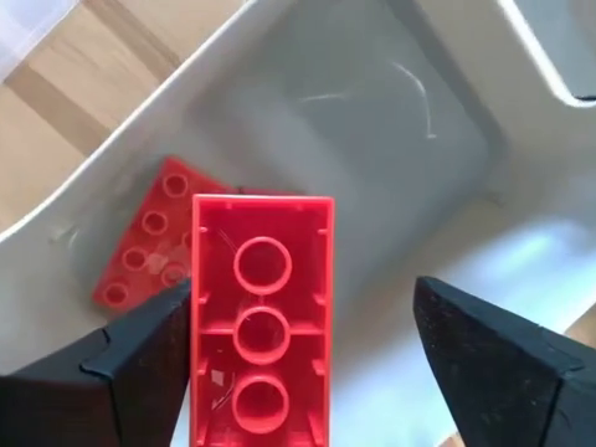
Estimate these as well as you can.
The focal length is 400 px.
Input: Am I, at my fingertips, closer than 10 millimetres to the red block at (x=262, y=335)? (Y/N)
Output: N
